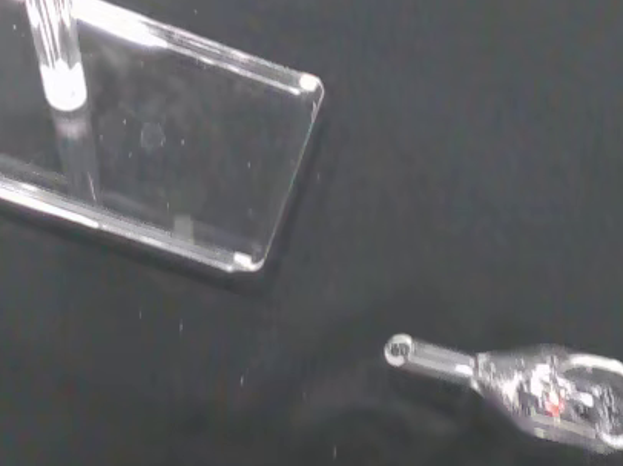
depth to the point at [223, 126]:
409mm
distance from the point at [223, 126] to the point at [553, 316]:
164mm
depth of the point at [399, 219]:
406mm
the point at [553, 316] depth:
399mm
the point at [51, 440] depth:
349mm
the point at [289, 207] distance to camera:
399mm
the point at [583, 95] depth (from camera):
445mm
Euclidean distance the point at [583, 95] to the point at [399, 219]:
116mm
